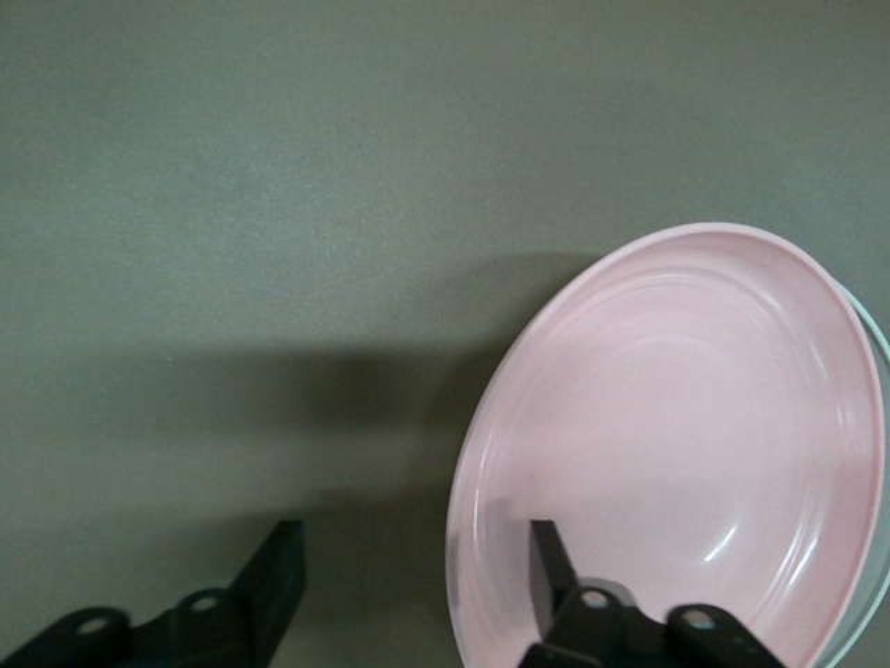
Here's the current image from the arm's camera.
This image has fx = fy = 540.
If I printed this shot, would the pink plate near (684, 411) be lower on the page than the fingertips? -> no
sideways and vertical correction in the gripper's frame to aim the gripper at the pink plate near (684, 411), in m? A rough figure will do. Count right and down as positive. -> [+0.11, -0.03]
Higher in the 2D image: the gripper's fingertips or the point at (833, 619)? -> the gripper's fingertips
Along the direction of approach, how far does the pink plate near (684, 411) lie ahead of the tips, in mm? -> 56
